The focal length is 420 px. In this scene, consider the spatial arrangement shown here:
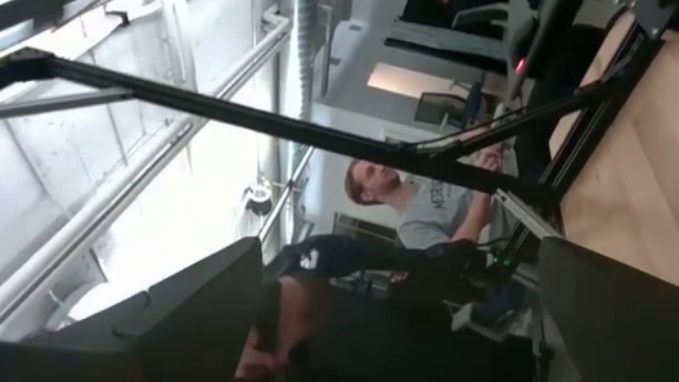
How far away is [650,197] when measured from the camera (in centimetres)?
44.5

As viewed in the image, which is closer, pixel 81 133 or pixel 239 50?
pixel 81 133

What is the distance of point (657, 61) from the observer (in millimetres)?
496

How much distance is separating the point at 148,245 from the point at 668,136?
12.250 ft

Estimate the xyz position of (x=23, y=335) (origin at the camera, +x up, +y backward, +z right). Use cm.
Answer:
(-86.1, -259.4, -188.3)

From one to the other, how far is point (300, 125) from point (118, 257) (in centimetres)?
306.1

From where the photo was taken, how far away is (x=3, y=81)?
0.779 metres

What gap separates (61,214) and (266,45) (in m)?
2.607

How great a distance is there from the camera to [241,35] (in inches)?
168.02

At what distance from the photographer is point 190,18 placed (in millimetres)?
3449

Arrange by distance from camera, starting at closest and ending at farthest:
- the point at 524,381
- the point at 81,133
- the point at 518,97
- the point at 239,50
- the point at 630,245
the point at 630,245 → the point at 518,97 → the point at 524,381 → the point at 81,133 → the point at 239,50

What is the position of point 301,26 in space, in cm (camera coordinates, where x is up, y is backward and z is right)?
(196.2, -493.6, -44.7)

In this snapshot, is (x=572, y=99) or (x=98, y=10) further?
(x=98, y=10)

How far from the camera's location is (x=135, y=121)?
319.1 centimetres

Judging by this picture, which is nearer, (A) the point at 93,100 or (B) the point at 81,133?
(A) the point at 93,100

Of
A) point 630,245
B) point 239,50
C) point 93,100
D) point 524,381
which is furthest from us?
point 239,50

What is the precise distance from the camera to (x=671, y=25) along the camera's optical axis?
46.2cm

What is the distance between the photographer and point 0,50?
4.221 feet

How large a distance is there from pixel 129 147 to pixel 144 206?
0.502 meters

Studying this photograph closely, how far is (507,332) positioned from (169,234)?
292.8 centimetres

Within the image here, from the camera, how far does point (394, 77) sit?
205.67 inches

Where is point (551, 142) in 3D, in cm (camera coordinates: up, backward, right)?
(9.7, -79.3, 41.8)

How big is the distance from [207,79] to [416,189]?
2.781 m
